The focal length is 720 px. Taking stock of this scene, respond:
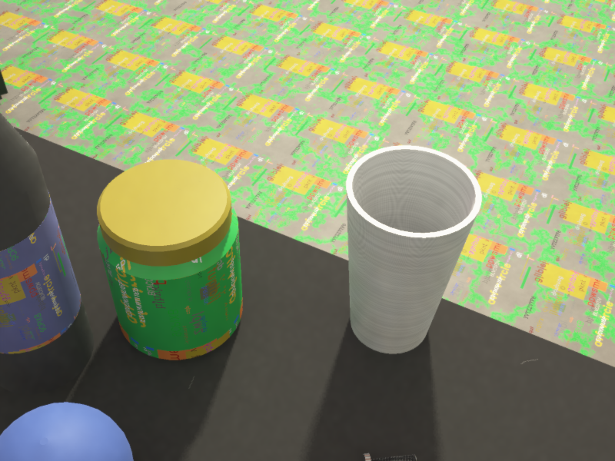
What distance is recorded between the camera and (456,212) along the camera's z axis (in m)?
0.39

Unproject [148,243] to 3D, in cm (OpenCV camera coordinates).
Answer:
(-7.8, 0.7, 35.2)

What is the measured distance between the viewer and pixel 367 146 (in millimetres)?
1784

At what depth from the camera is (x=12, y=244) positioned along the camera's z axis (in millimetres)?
324

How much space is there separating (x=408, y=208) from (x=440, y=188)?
0.03 meters

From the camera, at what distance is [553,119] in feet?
6.18

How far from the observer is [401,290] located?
1.234 feet

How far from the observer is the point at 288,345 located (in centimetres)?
43.0

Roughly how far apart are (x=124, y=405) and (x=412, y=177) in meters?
0.20

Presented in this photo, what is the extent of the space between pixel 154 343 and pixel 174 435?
0.169 ft

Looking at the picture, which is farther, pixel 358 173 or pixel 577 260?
pixel 577 260

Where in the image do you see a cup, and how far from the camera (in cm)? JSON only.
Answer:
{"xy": [400, 260], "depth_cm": 35.6}

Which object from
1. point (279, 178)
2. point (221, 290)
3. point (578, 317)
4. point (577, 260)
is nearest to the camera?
point (221, 290)

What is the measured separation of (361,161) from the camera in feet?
1.24

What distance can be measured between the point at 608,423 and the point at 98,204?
30.2 cm

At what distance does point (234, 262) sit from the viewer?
393 millimetres

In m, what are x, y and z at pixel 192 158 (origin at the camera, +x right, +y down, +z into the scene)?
(-0.277, -0.173, 1.731)

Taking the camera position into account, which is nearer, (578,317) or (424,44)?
(578,317)
